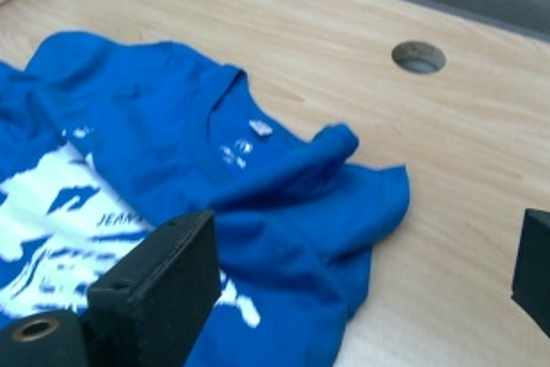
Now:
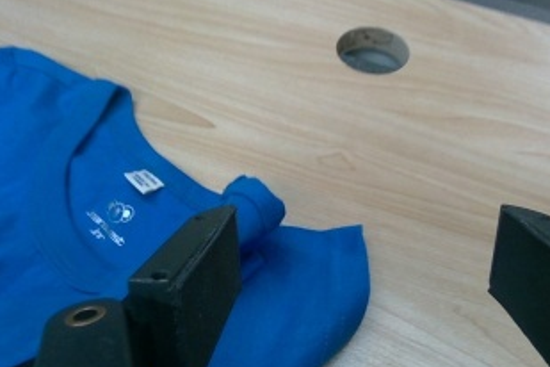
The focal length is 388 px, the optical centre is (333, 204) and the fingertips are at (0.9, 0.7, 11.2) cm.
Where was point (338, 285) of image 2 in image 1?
[385, 202]
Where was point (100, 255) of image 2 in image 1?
[230, 172]
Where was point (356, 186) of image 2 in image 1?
[402, 145]
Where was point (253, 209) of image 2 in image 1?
[340, 138]
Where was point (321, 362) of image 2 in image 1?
[373, 241]
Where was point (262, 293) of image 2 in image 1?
[335, 200]
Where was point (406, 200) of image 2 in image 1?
[437, 156]
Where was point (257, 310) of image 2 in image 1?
[333, 208]
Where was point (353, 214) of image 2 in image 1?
[398, 161]
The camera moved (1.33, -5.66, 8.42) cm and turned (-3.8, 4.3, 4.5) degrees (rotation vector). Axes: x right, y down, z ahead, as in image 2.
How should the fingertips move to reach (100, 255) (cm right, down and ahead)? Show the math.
In image 1: (230, 172)
Lens distortion: small
Without the rotation = (230, 172) rotated by (3.8, -4.3, -4.5) degrees = (194, 154)
Disparity in y = 154 - 255 = -101 px
Pixels from centre = 154 - 204 = -50 px
Depth = (focal length · move down - pixels from centre · move ahead) / disparity = (388 · (-5.66) - (-50) · 8.42) / (-101) = (-2196.08 - (-421)) / (-101) = -1775.08 / (-101) = 17.6 cm
Right of the camera = (x - centre x) · depth / focal length = (100 - 333) · 17.6 / 388 = -10.6 cm
Down from the camera = (y - centre y) · depth / focal length = (255 - 204) · 17.6 / 388 = 2.3 cm
Offset = (right, down, depth) - fingertips = (-10.6, 2.3, 17.6) - (0.9, 0.7, 11.2) = (-11.5, 1.6, 6.4) cm
Is that point where the fingertips would close? no
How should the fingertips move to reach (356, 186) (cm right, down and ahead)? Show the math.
In image 1: (402, 145)
Lens distortion: small
Without the rotation = (402, 145) rotated by (3.8, -4.3, -4.5) degrees = (367, 115)
Disparity in y = 115 - 186 = -71 px
Pixels from centre = 115 - 204 = -89 px
Depth = (focal length · move down - pixels from centre · move ahead) / disparity = (388 · (-5.66) - (-89) · 8.42) / (-71) = (-2196.08 - (-749.38)) / (-71) = -1446.7 / (-71) = 20.4 cm
Right of the camera = (x - centre x) · depth / focal length = (356 - 333) · 20.4 / 388 = 1.2 cm
Down from the camera = (y - centre y) · depth / focal length = (186 - 204) · 20.4 / 388 = -0.9 cm
Offset = (right, down, depth) - fingertips = (1.2, -0.9, 20.4) - (0.9, 0.7, 11.2) = (0.3, -1.6, 9.2) cm
Is that point where the fingertips would close? no
